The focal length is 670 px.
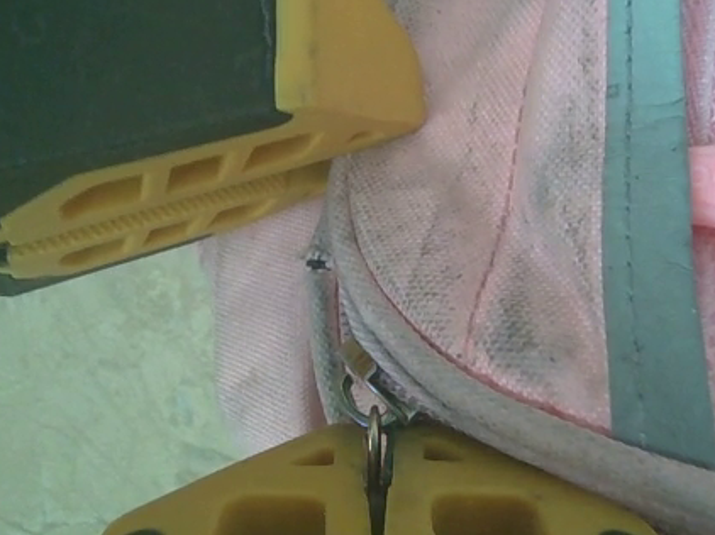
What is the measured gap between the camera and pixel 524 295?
8.6 cm

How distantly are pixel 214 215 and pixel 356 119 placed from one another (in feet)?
0.101

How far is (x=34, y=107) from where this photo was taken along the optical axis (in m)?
0.064

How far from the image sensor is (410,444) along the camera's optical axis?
0.276 feet

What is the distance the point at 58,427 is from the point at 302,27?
0.223 metres

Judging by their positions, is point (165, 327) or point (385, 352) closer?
point (385, 352)

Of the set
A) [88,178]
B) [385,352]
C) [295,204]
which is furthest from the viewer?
[295,204]

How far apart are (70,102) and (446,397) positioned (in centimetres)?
5.4

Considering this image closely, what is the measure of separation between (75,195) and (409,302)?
4.4 cm

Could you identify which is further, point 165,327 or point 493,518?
point 165,327

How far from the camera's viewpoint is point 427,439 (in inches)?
3.37

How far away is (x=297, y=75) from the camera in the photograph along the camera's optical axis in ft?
0.243

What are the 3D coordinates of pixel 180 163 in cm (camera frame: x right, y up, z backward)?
(-1.9, 1.1, -7.2)

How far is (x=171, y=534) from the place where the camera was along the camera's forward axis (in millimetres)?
65

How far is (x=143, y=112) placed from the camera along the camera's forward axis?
67 mm

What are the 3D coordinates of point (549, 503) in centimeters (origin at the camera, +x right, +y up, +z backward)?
(2.0, -2.4, -7.0)

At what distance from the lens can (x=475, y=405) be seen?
0.268ft

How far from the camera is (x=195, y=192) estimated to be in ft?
0.266

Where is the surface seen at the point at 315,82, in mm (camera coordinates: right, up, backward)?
(-5, 21, -75)

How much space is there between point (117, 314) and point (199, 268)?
40 mm

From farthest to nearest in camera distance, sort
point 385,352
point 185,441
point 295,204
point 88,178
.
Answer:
point 185,441
point 295,204
point 385,352
point 88,178

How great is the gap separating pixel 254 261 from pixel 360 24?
1.90 inches

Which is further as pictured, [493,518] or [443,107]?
[443,107]
